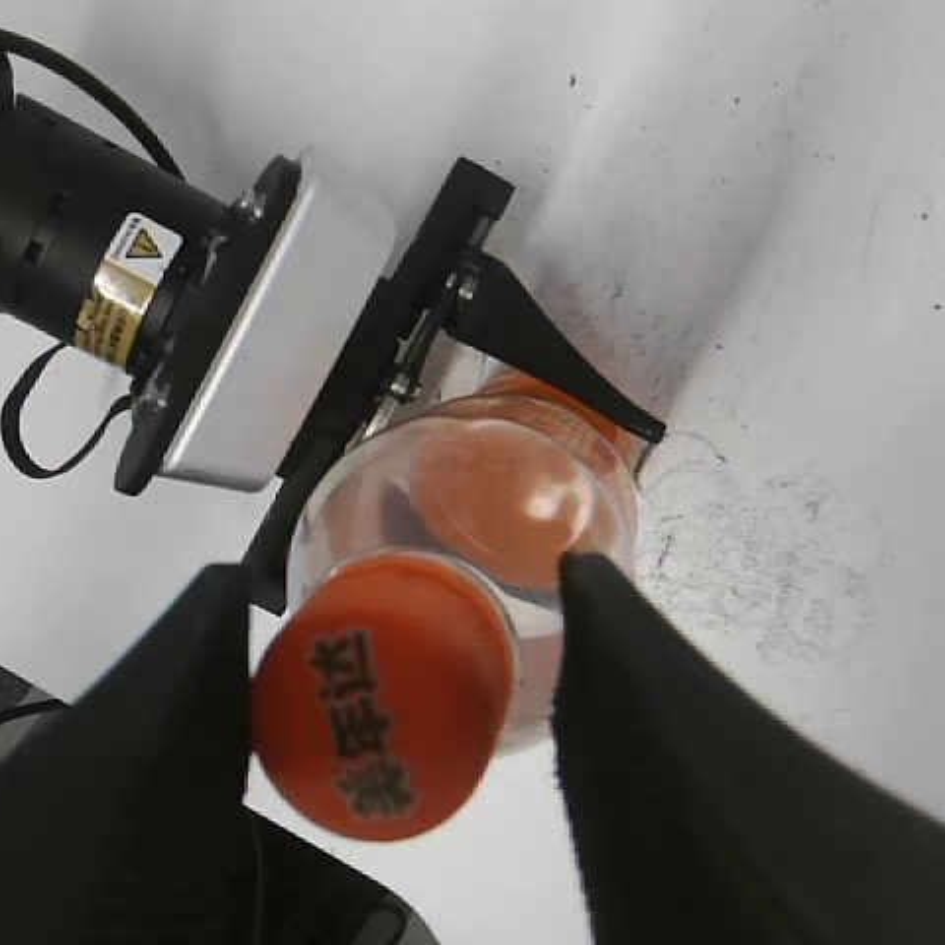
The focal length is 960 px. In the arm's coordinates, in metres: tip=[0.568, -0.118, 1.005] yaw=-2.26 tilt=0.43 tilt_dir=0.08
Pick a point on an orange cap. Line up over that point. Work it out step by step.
Orange cap: at (380, 719)
Spot straight below the gripper: (405, 639)
Offset right in the picture ~ 0.003 m
Offset up in the picture ~ -0.001 m
Picture right, in the arm's axes = (cos(yaw), sin(yaw)) = (cos(-2.26), sin(-2.26)) = (-0.636, -0.772)
Picture up, in the arm's axes = (-sin(yaw), cos(yaw)) = (0.772, -0.636)
Move = offset right * picture right + offset up * picture up = 0.003 * (-0.636, -0.772) + (-0.001) * (0.772, -0.636) = (-0.003, -0.002) m
Target = tip + move = (0.568, -0.118) + (-0.003, -0.002) = (0.565, -0.120) m
Distance to move = sqrt((-0.003)**2 + (-0.002)**2) = 0.004 m
Lined up to begin with (within 0.02 m)? 0.004 < 0.02, so yes
